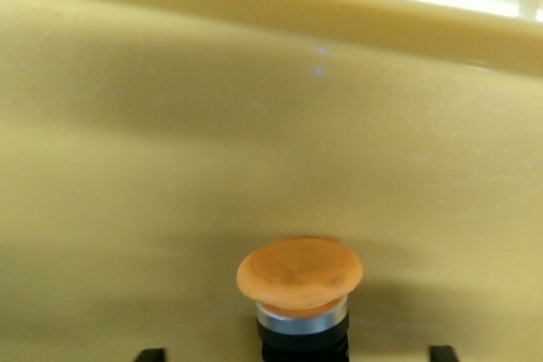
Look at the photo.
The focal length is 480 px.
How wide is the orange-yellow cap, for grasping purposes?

3.7 cm

